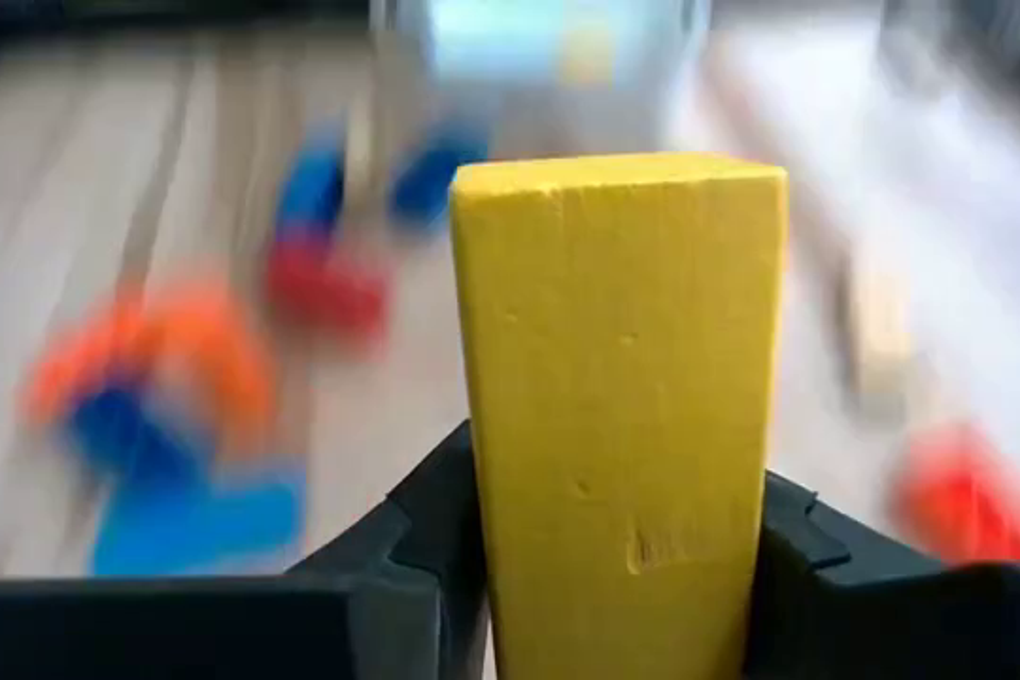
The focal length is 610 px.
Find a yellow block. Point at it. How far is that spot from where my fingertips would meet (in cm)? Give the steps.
Where the fingertips would meet: at (589, 448), depth ≈ 10.9 cm
Yellow block: at (616, 408), depth ≈ 5.9 cm
Ahead = object depth - fingertip depth = 5.9 - 10.9 = -5.0 cm
Right of the fingertips ≈ -0.2 cm
Down from the fingertips ≈ -1.2 cm
Distance = √(ahead² + right² + down²) = √((-5.0)² + (-0.2)² + (-1.2)²) = 5.1 cm
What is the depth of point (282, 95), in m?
0.386
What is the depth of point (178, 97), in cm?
38.5
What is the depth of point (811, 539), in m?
0.064
